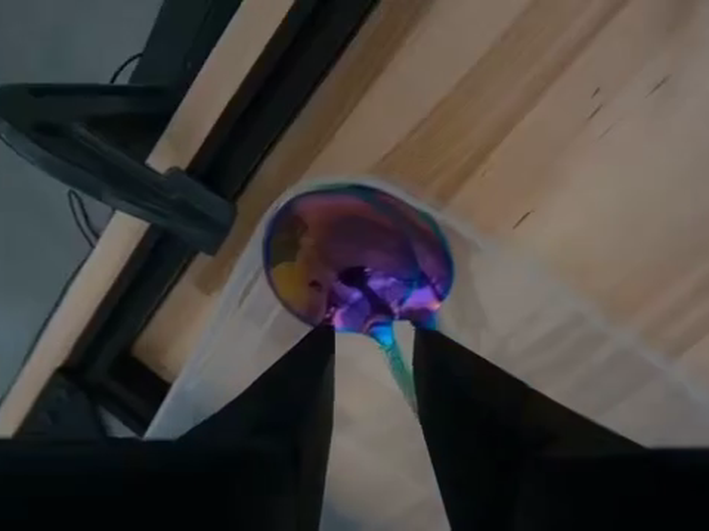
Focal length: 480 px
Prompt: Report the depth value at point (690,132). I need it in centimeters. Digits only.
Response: 16.6

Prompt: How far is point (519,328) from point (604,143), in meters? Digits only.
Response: 0.077

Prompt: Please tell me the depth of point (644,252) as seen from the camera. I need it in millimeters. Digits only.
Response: 181

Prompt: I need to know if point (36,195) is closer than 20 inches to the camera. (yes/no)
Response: No

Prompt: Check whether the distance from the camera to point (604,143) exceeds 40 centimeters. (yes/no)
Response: No

